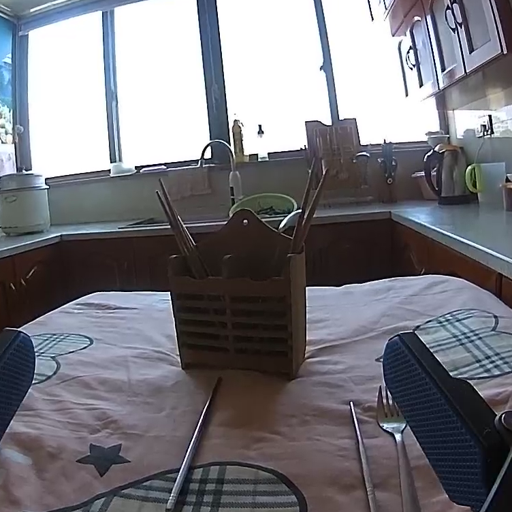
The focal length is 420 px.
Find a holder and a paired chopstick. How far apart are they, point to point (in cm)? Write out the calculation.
Holder: pixel (239, 323), depth: about 45.0 cm
Paired chopstick: pixel (372, 500), depth: about 21.9 cm
Offset in the image plane: about 10.6 cm
Depth offset = 45.0 - 21.9 = 23.1 cm
Total distance = sqrt(offset in the image plane^2 + depth offset^2) = sqrt(10.6^2 + 23.1^2) = 25.4 cm
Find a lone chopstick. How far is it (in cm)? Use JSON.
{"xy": [195, 445], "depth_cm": 32.1}
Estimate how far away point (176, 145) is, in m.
2.451
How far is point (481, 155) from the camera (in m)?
1.750
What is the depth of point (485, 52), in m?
1.038
